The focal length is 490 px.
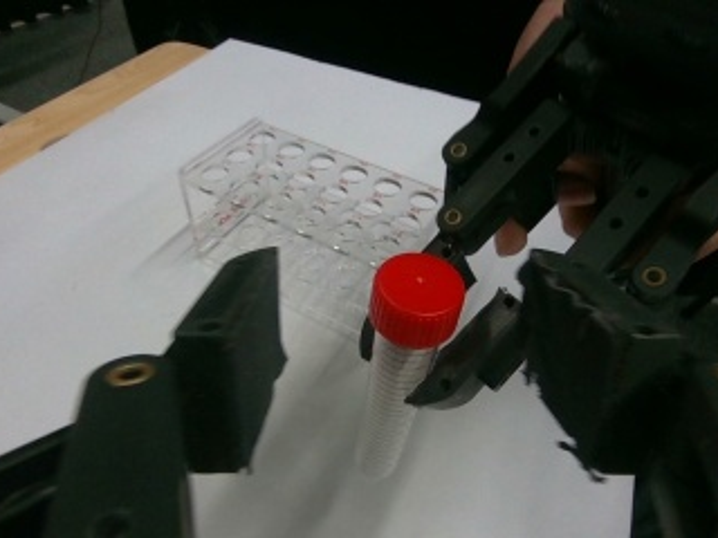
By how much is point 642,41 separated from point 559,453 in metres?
0.212

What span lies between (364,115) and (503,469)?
1.171ft

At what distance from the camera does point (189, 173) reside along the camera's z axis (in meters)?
0.296

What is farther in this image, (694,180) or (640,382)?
(694,180)

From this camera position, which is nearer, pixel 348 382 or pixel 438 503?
pixel 438 503

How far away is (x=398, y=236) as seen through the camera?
0.894 ft

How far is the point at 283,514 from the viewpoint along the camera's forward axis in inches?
9.17

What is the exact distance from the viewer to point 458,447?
260 millimetres

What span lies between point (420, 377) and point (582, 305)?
5.8cm

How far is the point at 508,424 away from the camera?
0.271 m

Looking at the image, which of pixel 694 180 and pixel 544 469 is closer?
pixel 694 180

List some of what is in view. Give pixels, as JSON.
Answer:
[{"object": "clear acrylic rack", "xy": [319, 211]}]

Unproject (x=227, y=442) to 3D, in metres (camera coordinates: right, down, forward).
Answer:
(-0.021, 0.028, 0.078)

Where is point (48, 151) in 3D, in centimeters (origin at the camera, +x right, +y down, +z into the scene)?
(-27.4, -10.4, 42.5)

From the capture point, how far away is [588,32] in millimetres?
139

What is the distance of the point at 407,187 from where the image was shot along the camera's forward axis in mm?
303

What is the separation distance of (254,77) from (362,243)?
1.162 feet

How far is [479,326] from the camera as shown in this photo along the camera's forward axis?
126mm
